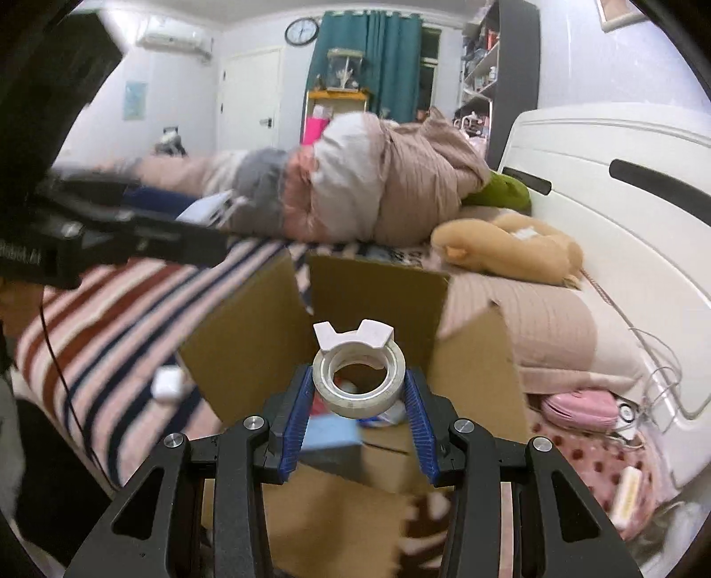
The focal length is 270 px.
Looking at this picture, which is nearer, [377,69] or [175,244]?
[175,244]

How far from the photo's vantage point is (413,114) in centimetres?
226.6

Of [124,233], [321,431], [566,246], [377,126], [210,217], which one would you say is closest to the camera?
[124,233]

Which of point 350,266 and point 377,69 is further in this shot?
point 377,69

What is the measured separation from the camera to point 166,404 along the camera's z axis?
0.266m

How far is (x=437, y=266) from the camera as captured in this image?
22.04 inches

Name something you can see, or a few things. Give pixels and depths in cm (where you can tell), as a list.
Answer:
- rolled quilt [356, 187]: 57.7 cm
- pink pouch [582, 409]
- white earbud case [168, 385]: 27.4 cm

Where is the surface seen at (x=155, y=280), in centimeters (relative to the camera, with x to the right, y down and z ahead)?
(-44.2, -5.1, 48.9)

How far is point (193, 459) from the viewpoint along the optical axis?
0.200ft

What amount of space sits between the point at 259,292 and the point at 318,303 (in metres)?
0.077

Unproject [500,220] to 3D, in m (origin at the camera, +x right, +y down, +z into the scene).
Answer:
(0.362, -0.207, 0.591)

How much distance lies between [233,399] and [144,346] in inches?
11.48

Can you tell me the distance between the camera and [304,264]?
0.610 m

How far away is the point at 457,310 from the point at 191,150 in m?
3.405

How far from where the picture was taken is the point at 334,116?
2.378 metres

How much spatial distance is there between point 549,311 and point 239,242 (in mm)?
723

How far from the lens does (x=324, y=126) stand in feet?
7.410

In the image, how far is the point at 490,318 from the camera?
0.199m
